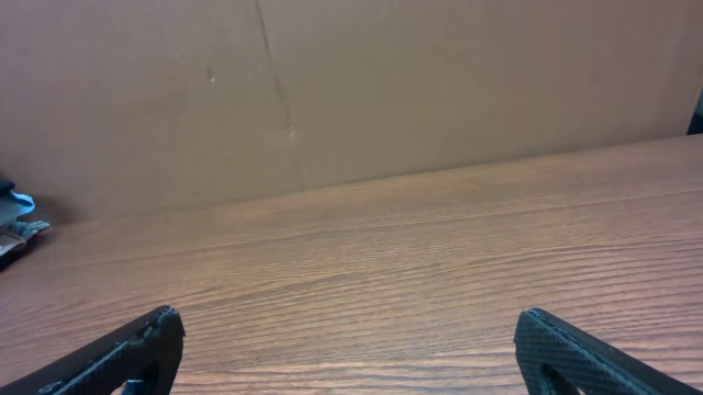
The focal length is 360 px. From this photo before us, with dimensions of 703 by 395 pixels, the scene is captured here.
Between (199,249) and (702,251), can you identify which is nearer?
(702,251)

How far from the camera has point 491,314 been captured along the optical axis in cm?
32.2

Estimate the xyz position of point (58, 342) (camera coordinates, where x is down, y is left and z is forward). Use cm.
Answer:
(16.4, 32.3, 39.3)

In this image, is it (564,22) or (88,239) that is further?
(88,239)

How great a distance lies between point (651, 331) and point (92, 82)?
30.04 inches

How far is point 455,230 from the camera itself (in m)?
0.451

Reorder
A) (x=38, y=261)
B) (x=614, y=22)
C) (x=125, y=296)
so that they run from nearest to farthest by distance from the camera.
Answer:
1. (x=125, y=296)
2. (x=614, y=22)
3. (x=38, y=261)

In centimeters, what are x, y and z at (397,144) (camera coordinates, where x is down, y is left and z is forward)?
(-8.8, -8.3, 60.8)

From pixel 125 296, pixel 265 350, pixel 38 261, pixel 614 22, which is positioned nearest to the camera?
pixel 265 350

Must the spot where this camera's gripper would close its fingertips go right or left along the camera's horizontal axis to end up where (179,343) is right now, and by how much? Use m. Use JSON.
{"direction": "left", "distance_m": 0.045}

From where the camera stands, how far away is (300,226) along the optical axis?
0.536m

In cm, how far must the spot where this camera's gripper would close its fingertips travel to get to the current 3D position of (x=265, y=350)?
27.3

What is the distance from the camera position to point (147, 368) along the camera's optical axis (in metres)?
0.080

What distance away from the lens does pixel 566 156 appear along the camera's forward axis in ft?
1.921

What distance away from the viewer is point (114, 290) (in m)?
0.469

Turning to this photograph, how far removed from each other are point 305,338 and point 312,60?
0.397m

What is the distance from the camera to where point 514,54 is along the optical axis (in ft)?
1.745

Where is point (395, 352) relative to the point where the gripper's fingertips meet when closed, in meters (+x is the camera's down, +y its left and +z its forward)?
(0.100, -0.041, 0.209)

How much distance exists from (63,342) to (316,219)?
1.097ft

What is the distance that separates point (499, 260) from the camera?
1.267 feet

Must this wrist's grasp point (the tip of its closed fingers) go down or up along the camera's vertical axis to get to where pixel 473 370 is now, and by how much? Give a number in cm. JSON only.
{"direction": "down", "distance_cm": 10.1}

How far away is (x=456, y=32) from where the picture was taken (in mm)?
517

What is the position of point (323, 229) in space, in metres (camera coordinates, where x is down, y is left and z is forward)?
(0.049, 0.036, 0.513)

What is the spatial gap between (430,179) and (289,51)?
303 mm

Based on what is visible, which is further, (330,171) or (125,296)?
(330,171)

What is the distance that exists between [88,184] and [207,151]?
25.3cm

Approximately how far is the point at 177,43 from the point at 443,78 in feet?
1.334
